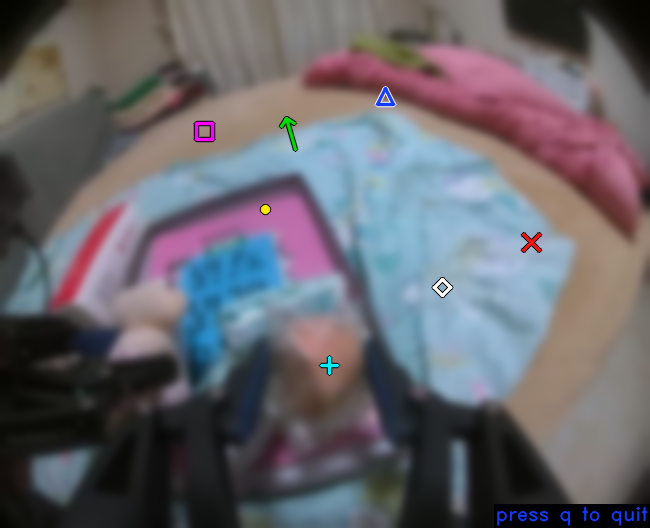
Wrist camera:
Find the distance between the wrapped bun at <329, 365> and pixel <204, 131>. 86.9 cm.
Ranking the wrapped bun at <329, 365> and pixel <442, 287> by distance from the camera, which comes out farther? Pixel <442, 287>.
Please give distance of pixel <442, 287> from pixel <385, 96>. 75.8 cm.
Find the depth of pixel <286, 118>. 57.2 cm.
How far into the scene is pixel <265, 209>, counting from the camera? 29.6 cm.
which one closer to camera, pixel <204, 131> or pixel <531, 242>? Pixel <531, 242>.
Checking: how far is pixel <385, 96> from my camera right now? 64.1 cm.
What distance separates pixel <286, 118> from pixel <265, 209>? 44.1 cm.
